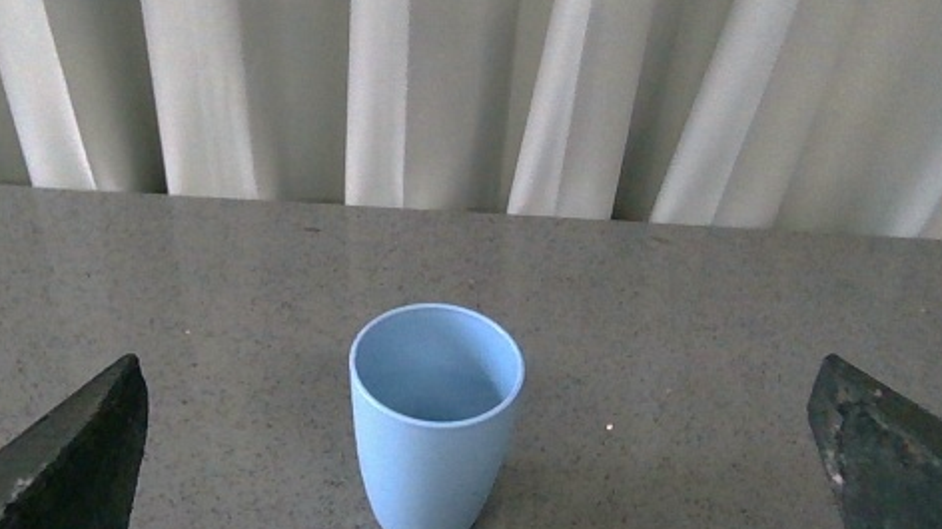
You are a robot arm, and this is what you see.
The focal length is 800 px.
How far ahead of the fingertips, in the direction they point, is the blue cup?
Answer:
15.8 centimeters ahead.
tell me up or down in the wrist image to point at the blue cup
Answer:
The answer is down.
